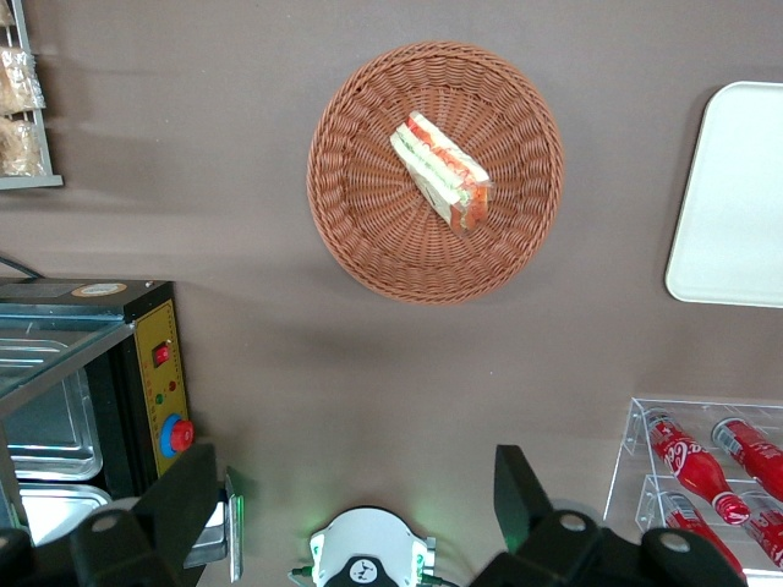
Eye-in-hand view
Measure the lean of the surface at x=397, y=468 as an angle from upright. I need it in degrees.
90 deg
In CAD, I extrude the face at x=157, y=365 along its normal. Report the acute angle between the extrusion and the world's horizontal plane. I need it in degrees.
1 deg
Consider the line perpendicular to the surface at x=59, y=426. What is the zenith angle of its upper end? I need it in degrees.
3 deg
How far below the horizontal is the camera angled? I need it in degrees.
73 deg
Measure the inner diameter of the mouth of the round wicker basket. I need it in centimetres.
27.8 cm
